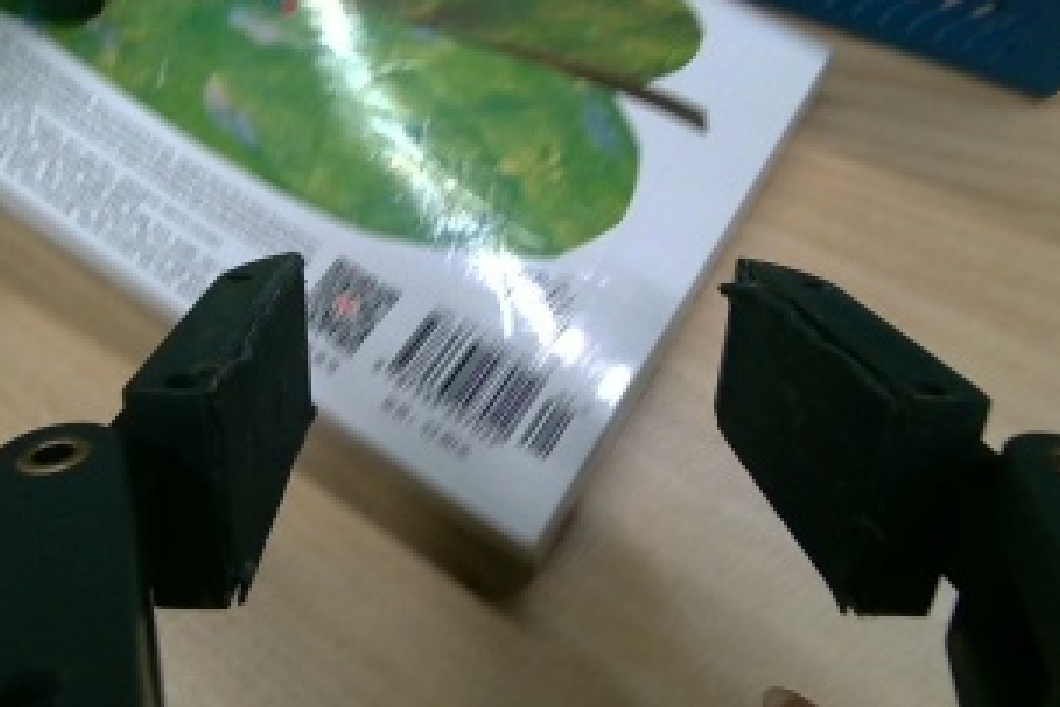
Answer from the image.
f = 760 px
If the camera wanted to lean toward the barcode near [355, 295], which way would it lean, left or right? Left
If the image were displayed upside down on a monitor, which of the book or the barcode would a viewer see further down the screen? The book
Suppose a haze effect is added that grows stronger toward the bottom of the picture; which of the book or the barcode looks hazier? The barcode
